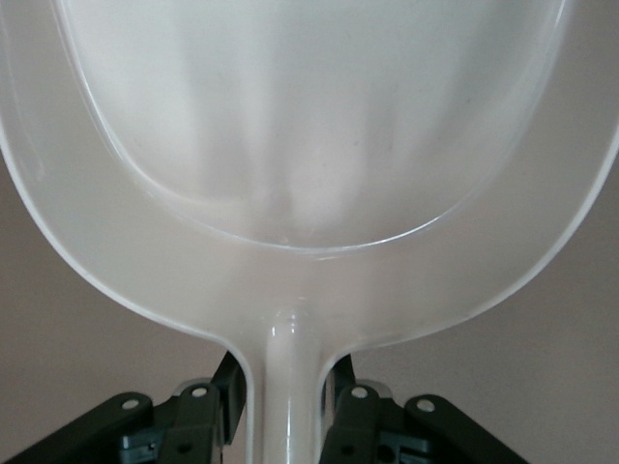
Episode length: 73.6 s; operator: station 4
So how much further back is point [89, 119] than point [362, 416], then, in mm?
51

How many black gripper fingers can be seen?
There are two.

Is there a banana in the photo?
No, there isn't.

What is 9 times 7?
63

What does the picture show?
A shiny, whitish, rounded object with a handle fills much of the view above a plain greyish-brown surface, with black gripper parts at the bottom.

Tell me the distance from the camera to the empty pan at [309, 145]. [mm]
167

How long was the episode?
73.6 s

